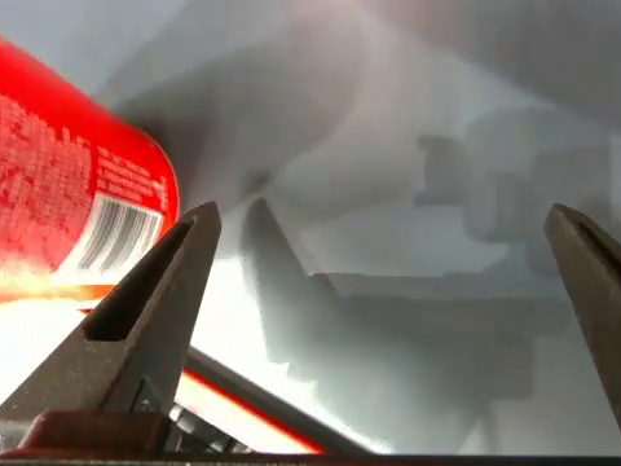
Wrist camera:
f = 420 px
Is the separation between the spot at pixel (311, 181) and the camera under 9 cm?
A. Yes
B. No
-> B
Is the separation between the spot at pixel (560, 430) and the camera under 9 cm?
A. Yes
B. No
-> B
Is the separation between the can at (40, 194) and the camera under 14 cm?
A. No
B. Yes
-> B
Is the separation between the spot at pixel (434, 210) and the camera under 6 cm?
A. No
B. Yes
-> A
